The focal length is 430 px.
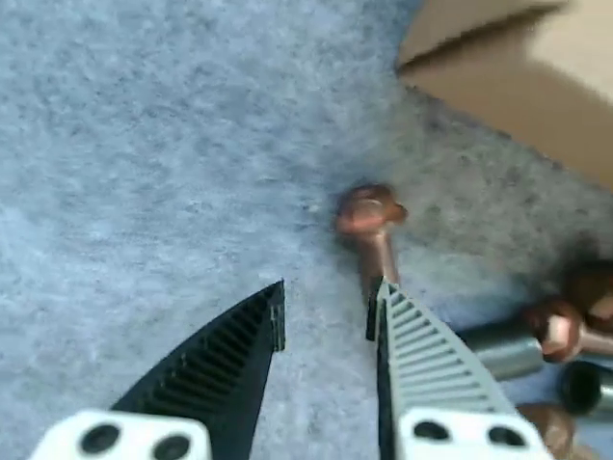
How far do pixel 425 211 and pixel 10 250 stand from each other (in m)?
0.12

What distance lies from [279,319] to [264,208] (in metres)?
0.03

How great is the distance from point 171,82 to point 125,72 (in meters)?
0.01

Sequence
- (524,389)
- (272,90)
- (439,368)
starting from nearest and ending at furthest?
1. (439,368)
2. (272,90)
3. (524,389)

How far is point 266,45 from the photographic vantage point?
0.12 m

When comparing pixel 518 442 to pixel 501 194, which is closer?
pixel 518 442

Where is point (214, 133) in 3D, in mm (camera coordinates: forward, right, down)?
(120, -25, -27)

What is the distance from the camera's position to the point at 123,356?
0.13 metres

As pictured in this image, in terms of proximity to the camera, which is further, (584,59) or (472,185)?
(472,185)

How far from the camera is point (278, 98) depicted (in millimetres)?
119

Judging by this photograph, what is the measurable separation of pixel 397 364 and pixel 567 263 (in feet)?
0.27

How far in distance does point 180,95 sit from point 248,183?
0.03 m

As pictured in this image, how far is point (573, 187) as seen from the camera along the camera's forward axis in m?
0.13

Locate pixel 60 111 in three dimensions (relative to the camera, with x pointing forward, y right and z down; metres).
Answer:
(0.115, -0.065, -0.031)

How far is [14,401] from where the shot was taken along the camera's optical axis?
0.13 m

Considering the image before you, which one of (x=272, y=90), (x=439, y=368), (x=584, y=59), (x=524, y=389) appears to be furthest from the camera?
(x=524, y=389)

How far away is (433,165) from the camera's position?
0.418 feet

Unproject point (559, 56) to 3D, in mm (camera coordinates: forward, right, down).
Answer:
(63, 36, -25)

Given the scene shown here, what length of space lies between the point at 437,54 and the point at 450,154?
0.04m

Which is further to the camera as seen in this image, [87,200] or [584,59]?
[87,200]

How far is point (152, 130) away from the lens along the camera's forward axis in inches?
4.67

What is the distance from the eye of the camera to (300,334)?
0.14 meters

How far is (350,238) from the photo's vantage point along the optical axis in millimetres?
130
